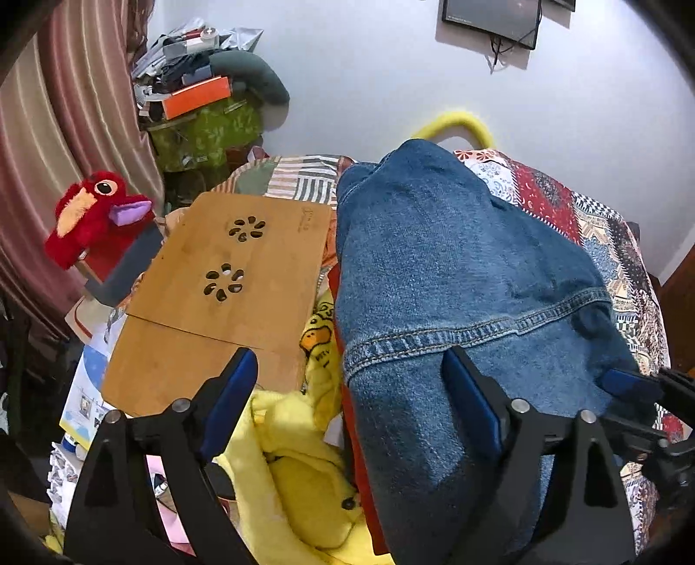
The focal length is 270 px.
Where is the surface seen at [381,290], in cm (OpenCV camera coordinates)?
(1.6, 0.5, 13.4)

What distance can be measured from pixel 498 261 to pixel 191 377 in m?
0.40

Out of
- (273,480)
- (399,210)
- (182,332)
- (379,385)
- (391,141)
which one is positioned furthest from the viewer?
(391,141)

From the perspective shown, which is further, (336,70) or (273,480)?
(336,70)

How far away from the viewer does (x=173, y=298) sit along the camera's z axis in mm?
393

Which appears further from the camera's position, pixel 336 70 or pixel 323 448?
pixel 336 70

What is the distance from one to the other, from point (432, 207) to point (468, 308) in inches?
2.86

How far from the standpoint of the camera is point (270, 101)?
3.478 feet

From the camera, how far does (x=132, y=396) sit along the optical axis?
0.925 feet

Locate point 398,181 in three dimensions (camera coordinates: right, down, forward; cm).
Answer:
(3.7, -7.2, 18.5)

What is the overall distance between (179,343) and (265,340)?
0.14 meters

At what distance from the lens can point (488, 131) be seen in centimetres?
97.4

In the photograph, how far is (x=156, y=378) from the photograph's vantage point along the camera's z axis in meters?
0.31

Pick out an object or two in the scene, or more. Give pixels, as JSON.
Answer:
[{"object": "patchwork bed", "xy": [608, 244]}]

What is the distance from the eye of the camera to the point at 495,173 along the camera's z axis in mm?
397

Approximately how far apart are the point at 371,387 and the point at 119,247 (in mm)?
780

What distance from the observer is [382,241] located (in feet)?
0.51

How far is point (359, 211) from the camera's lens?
187mm
